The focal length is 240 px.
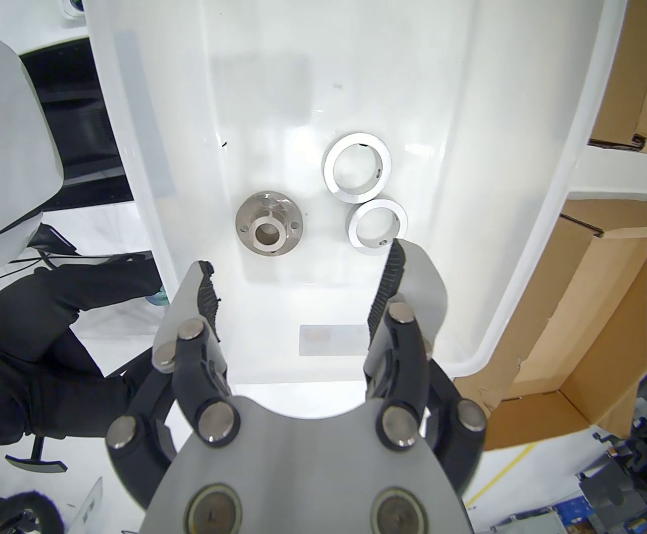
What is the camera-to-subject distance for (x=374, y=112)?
170mm

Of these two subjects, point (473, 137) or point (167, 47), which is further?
point (473, 137)

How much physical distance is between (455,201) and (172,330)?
22.2 centimetres

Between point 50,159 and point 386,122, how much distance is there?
0.31 meters

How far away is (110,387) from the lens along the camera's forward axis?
728mm

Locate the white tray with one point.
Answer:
(506, 284)

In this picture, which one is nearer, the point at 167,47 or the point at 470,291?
the point at 167,47

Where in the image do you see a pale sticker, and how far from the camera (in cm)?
(332, 340), 18.8 cm

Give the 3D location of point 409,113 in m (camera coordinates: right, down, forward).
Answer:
(0.072, -0.106, 0.171)

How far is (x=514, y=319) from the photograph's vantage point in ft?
0.70

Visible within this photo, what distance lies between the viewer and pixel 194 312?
0.09 meters

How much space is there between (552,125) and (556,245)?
95 millimetres

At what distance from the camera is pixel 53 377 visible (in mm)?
658

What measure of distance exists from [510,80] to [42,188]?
40.4 cm

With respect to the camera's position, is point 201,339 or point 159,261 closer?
point 201,339

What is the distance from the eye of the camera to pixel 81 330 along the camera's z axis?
3.953 feet

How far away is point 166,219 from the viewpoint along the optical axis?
4.80 inches

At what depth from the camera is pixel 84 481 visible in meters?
2.44

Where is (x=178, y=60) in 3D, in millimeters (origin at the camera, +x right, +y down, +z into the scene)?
(-87, -130, 152)
